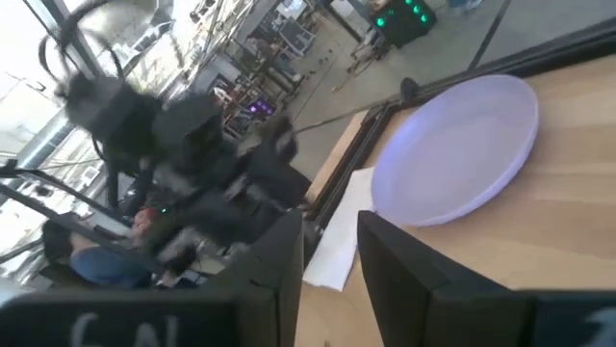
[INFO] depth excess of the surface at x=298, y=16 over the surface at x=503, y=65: 3.54 m
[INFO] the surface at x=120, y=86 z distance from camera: 0.27 m
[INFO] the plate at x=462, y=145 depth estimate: 0.46 m
